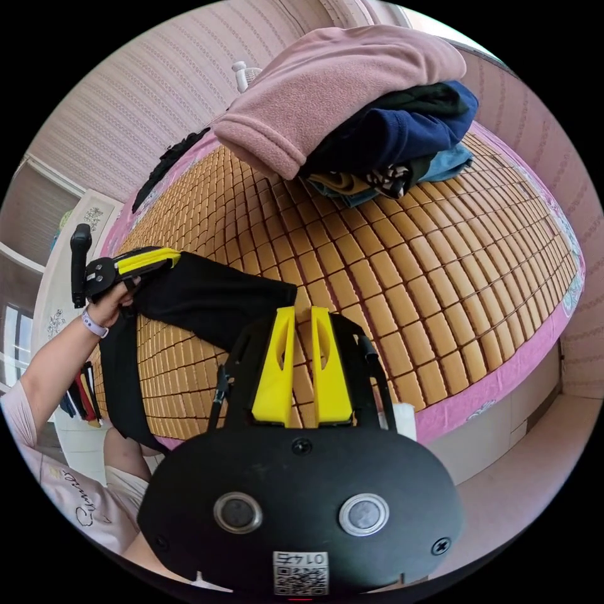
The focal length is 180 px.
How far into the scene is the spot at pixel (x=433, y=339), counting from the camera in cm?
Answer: 15.6 centimeters
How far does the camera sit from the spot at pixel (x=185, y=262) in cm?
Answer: 30.7 centimeters
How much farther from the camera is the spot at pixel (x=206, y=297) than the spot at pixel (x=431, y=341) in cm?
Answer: 10.7 centimeters
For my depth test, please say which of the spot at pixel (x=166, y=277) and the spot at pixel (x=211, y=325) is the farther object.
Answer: The spot at pixel (x=166, y=277)
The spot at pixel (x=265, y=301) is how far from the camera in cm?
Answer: 22.8 centimeters
